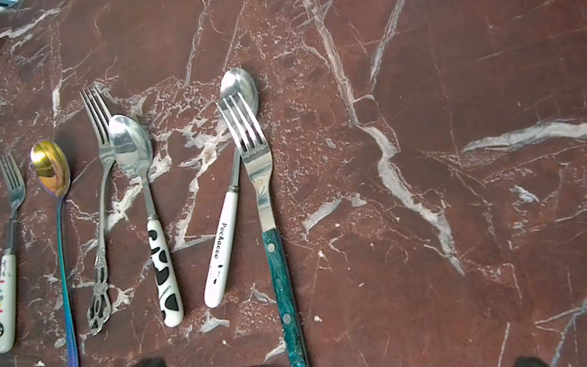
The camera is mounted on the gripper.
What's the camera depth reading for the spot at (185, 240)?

It's 31cm away.

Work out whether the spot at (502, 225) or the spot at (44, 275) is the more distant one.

I think the spot at (44, 275).

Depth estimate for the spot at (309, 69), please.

I'd estimate 30cm.

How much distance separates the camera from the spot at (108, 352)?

33cm from the camera.

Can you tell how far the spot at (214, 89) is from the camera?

Maybe 33cm.

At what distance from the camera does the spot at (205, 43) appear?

Depth: 35cm.

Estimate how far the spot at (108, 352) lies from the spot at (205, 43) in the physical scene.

Looks like 26cm.

